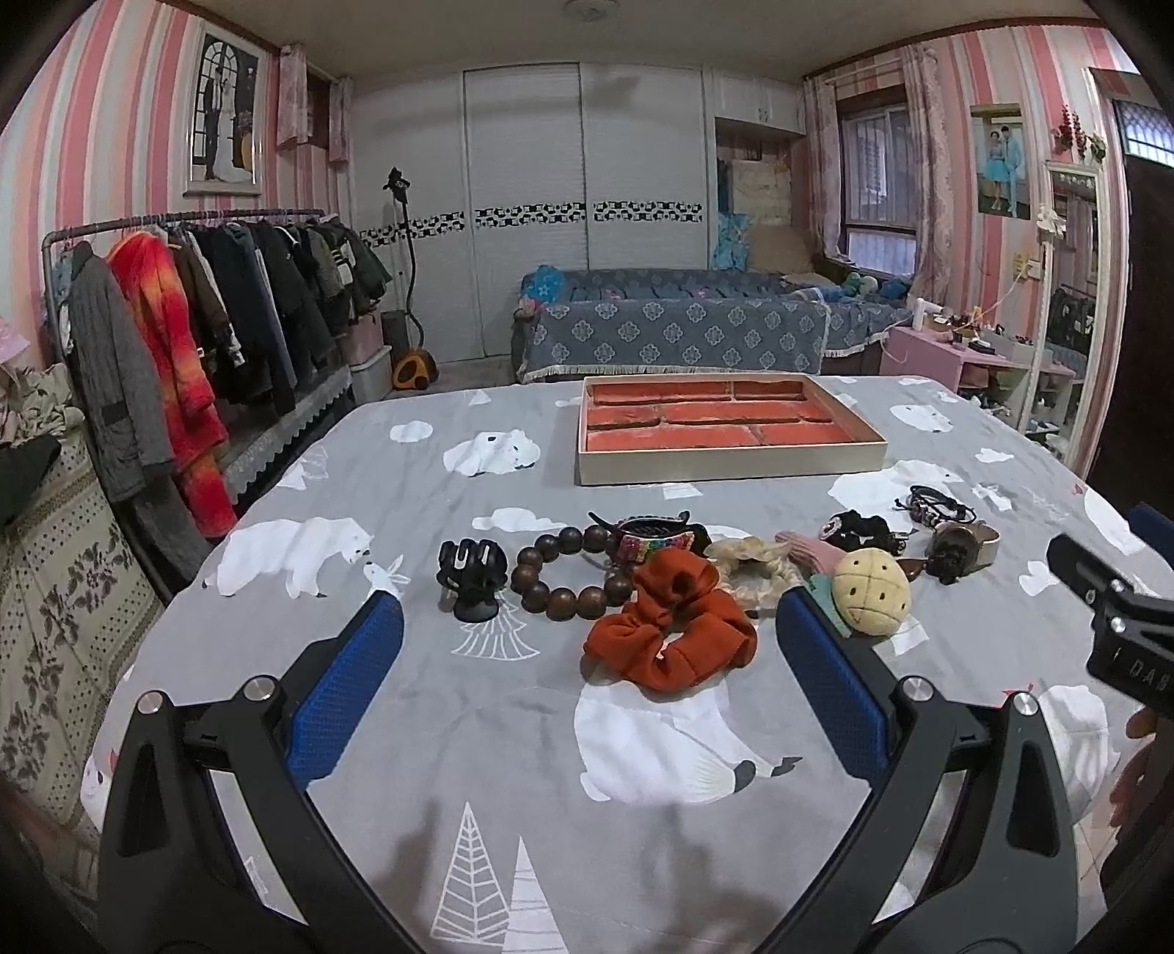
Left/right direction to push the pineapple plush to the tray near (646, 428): left.
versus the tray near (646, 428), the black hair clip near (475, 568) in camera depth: closer
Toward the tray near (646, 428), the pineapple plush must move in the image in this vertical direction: up.
